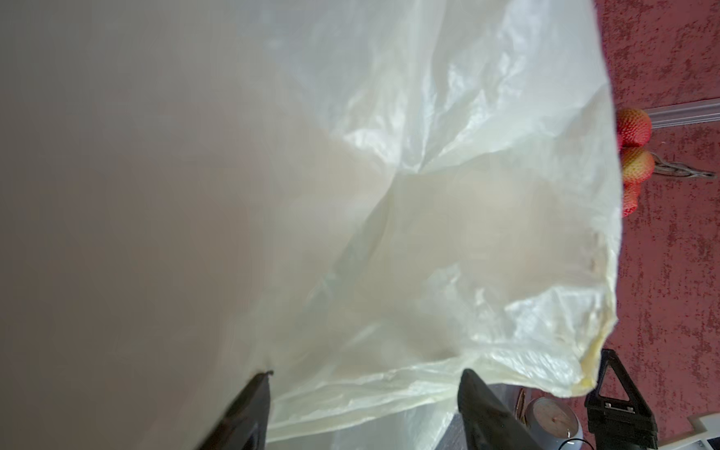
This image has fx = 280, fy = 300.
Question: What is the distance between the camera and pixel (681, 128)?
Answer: From the lens, pixel (681, 128) is about 60.1cm away.

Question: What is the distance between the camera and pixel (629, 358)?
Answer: From the lens, pixel (629, 358) is about 59.3cm away.

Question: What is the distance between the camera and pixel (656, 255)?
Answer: From the lens, pixel (656, 255) is about 59.4cm away.

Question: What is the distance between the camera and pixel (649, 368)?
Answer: From the lens, pixel (649, 368) is about 57.2cm away.

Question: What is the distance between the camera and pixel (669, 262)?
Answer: From the lens, pixel (669, 262) is about 57.9cm away.

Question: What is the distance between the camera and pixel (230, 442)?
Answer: From the lens, pixel (230, 442) is about 6.8cm away.

